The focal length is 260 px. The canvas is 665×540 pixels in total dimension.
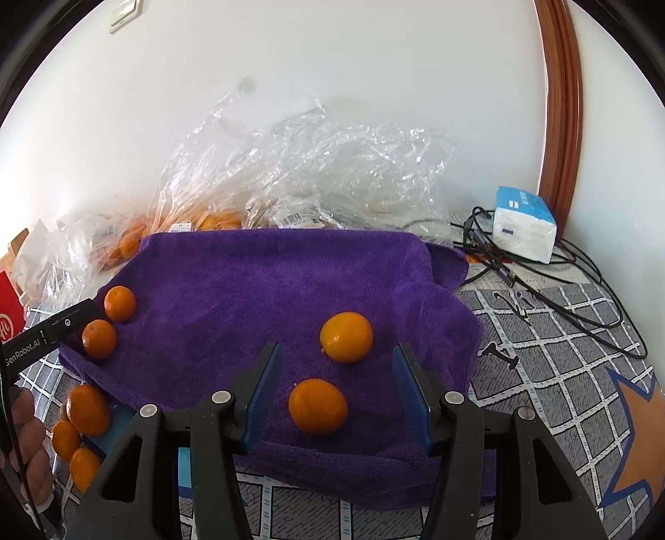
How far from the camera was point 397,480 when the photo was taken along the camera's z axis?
0.082m

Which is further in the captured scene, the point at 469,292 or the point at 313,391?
the point at 469,292

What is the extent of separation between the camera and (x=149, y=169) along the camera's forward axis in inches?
13.56

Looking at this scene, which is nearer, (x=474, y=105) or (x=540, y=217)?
(x=540, y=217)

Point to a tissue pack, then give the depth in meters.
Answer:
[525, 224], 0.247 meters

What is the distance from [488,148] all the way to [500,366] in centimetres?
37.1

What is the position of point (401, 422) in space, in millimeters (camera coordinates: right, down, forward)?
(37, 81, 130)

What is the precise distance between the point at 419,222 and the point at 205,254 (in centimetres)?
26.5

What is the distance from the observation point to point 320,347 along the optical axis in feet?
0.588

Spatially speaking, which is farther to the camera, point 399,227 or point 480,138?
point 480,138

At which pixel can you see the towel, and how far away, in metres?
(270, 283), 0.243 metres

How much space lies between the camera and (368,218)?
29.4 centimetres

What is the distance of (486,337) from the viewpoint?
17.3 centimetres

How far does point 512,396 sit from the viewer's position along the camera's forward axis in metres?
0.128

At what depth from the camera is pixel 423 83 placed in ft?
0.930

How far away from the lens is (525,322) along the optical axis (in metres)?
0.182

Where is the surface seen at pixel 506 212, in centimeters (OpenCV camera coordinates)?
(20.8, -8.8, 25.7)

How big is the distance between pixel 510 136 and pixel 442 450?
1.592ft

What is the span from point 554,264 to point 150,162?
2.205 ft
